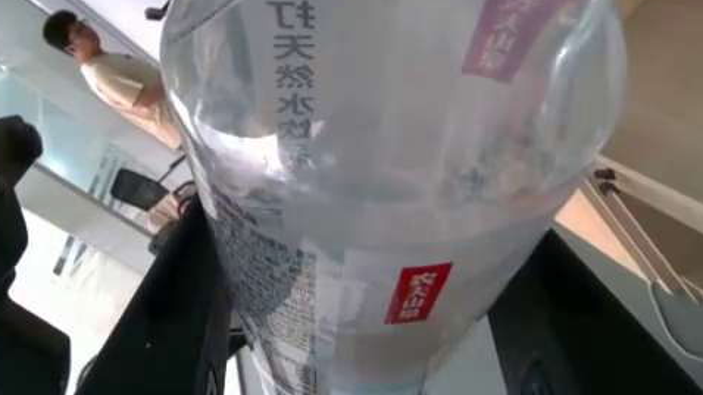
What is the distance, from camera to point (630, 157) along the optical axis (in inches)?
27.70

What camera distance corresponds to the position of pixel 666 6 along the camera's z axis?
2.706 ft

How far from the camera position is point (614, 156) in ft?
2.379

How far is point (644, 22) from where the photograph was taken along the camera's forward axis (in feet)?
2.740

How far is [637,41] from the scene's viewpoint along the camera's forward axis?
0.821 meters

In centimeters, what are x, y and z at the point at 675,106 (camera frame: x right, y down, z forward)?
(44.8, -12.7, 70.5)

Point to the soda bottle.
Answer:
(383,128)

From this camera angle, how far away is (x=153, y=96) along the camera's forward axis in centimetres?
223.0

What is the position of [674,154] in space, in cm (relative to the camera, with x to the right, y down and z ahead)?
(42.0, -5.6, 66.4)

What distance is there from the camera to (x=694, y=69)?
71.9cm

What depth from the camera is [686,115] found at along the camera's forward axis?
68.7 centimetres
